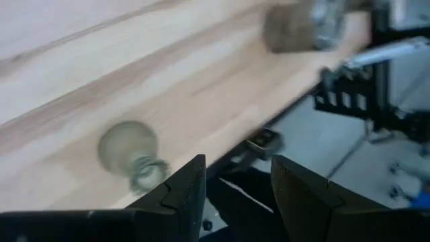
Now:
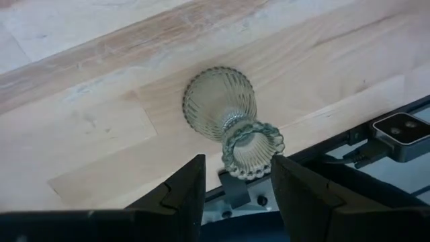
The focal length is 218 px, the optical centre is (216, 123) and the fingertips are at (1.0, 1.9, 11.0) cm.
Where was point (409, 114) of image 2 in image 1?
[268, 128]
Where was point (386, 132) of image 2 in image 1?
[256, 143]
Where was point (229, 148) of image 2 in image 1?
[133, 179]
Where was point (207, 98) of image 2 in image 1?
[117, 146]
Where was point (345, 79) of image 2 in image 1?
[218, 112]
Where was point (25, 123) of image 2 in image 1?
out of view
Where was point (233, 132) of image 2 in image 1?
[135, 167]
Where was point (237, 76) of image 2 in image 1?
[140, 126]
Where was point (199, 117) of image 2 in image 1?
[114, 162]
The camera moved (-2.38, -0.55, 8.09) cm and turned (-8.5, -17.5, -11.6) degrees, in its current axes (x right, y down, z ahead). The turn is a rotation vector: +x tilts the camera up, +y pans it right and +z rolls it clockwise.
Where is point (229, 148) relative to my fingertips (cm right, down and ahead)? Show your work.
In image 1: (133, 179)
Lens distortion: small
Without the rotation = (133, 179) rotated by (8.5, 17.5, 11.6) degrees = (198, 133)
Disparity in x = 198 - 229 = -31 px
Pixels from centre = 198 - 216 = -18 px
Depth = (focal length * move right - pixels from centre * move ahead) / disparity = (218 * (-2.38) - (-18) * 8.09) / (-31) = (-518.84 - (-145.62)) / (-31) = -373.22 / (-31) = 12.0 cm
Right of the camera = (x - centre x) * depth / focal length = (229 - 216) * 12.0 / 218 = 0.7 cm
Down from the camera = (y - centre y) * depth / focal length = (148 - 123) * 12.0 / 218 = 1.4 cm
Offset = (right, down, depth) - fingertips = (0.7, 1.4, 12.0) - (1.0, 1.9, 11.0) = (-0.3, -0.5, 1.0) cm
Is that point where the fingertips would close? maybe
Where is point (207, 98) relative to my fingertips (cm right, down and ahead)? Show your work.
In image 1: (117, 146)
Lens distortion: small
Without the rotation = (117, 146) rotated by (8.5, 17.5, 11.6) degrees = (190, 101)
Disparity in x = 190 - 207 = -17 px
Pixels from centre = 190 - 216 = -26 px
Depth = (focal length * move right - pixels from centre * move ahead) / disparity = (218 * (-2.38) - (-26) * 8.09) / (-17) = (-518.84 - (-210.34)) / (-17) = -308.5 / (-17) = 18.1 cm
Right of the camera = (x - centre x) * depth / focal length = (207 - 216) * 18.1 / 218 = -0.7 cm
Down from the camera = (y - centre y) * depth / focal length = (98 - 123) * 18.1 / 218 = -2.1 cm
Offset = (right, down, depth) - fingertips = (-0.7, -2.1, 18.1) - (1.0, 1.9, 11.0) = (-1.7, -4.0, 7.1) cm
Is that point where the fingertips would close? no
